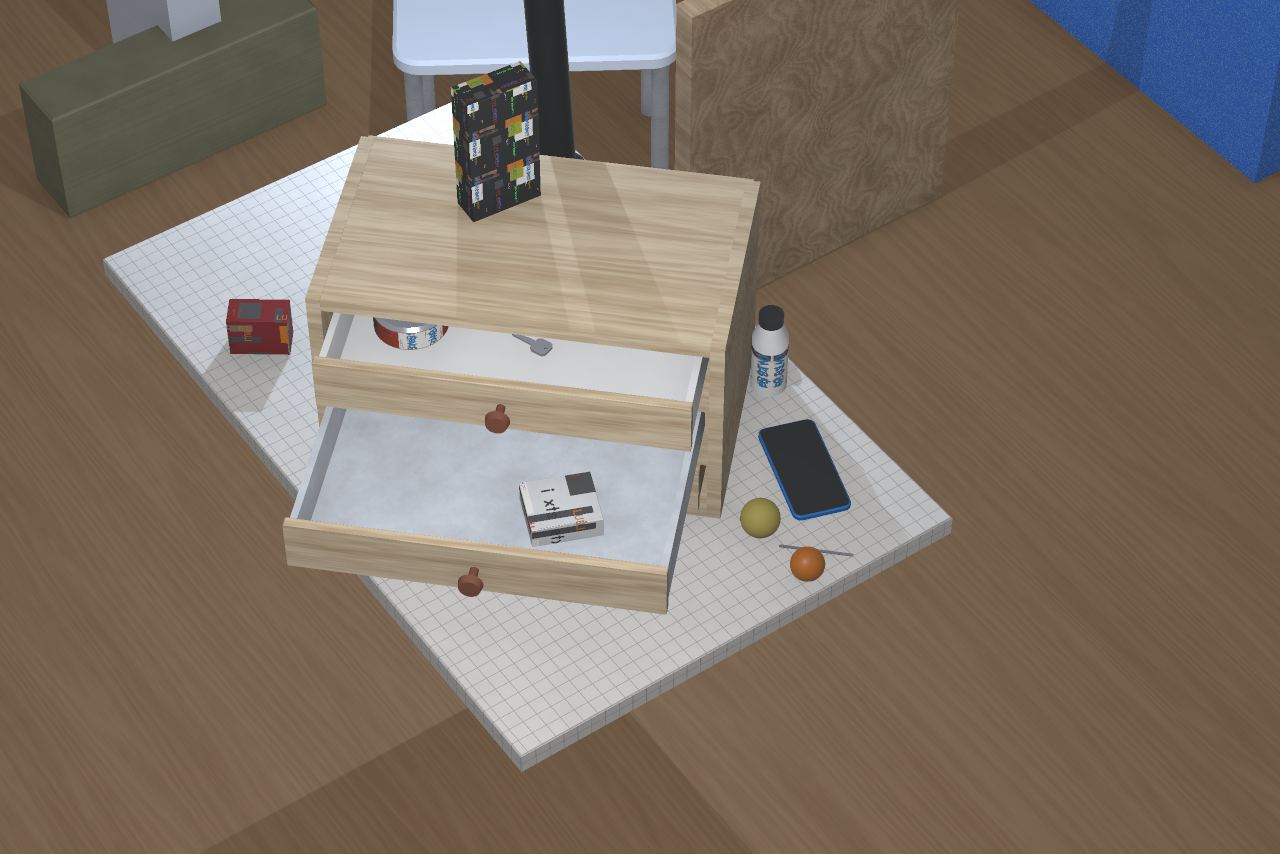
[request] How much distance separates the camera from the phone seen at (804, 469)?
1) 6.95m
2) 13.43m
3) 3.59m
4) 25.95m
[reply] 3)
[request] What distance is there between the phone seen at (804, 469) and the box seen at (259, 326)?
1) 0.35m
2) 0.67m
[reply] 2)
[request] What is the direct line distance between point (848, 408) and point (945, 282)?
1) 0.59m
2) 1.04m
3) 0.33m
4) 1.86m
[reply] 3)
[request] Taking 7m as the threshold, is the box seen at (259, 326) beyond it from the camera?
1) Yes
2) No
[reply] 2)
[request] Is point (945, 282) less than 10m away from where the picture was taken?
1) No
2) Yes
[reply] 2)
